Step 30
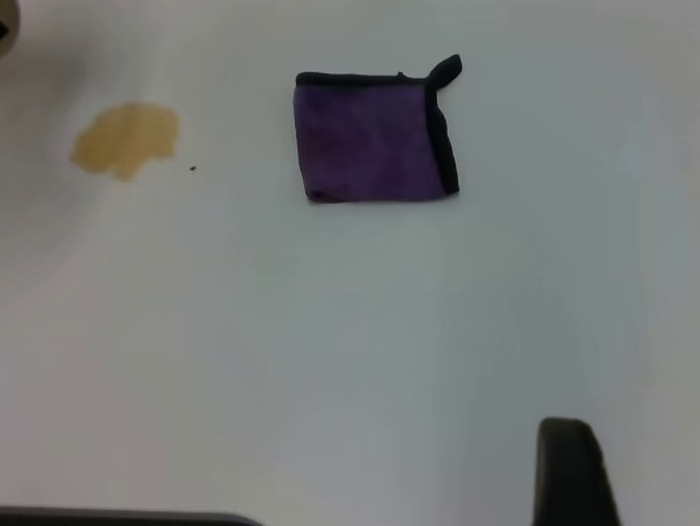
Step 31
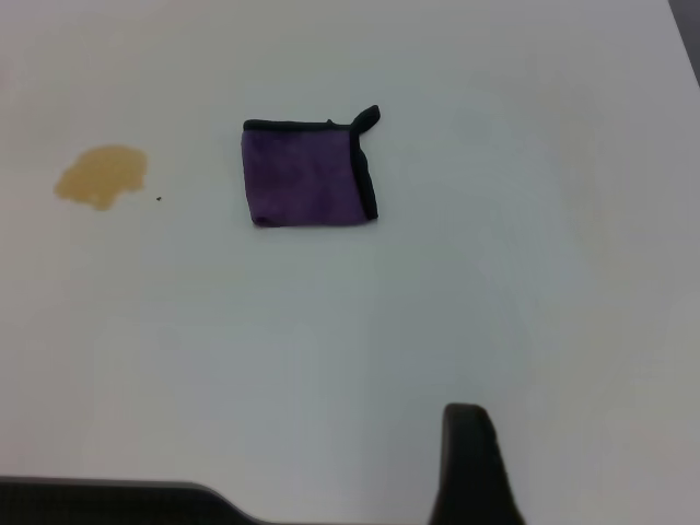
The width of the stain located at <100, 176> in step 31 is 7.9 centimeters.
